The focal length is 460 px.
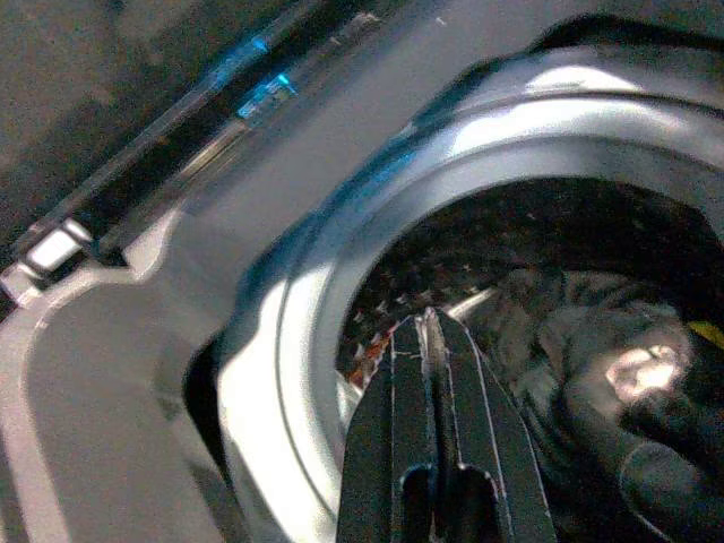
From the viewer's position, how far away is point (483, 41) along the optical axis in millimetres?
297

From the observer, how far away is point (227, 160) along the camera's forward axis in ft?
0.75

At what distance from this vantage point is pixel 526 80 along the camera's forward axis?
0.36m

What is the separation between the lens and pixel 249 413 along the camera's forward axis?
1.005 ft

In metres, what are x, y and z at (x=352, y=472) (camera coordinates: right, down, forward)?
(-0.002, 0.031, 0.069)

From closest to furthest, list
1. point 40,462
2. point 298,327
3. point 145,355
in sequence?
point 40,462, point 145,355, point 298,327

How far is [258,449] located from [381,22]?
0.27 metres

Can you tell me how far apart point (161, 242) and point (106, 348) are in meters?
0.06

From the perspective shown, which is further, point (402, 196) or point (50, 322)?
point (402, 196)

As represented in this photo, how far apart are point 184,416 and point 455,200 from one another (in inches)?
10.95

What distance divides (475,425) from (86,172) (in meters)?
0.20

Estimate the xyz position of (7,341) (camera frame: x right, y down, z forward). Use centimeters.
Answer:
(-15.8, 3.2, 20.1)

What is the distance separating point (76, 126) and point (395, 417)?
0.627ft

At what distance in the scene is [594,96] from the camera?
0.36m

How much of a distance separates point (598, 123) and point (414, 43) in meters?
0.19

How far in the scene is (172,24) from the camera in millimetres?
194

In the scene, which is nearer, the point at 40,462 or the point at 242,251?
the point at 40,462

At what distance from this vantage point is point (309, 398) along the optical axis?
0.33 m

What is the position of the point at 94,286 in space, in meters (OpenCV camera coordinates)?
(-0.122, 0.008, 0.206)

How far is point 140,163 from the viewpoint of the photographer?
0.22 m

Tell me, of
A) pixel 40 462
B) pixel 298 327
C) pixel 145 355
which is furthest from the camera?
pixel 298 327

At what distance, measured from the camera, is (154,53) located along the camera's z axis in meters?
0.20

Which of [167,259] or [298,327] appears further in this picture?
[298,327]
